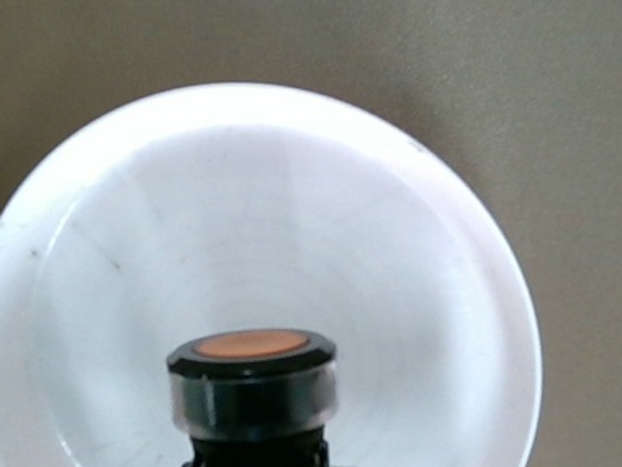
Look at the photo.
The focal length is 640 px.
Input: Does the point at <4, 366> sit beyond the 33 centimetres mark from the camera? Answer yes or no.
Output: No
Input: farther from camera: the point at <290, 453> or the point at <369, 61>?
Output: The point at <369, 61>
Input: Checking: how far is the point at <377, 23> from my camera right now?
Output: 19.8 centimetres
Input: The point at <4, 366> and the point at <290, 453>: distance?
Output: 13.8 centimetres
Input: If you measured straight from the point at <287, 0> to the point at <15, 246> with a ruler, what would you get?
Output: 11.8 centimetres
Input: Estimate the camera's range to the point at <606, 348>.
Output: 20.7 centimetres
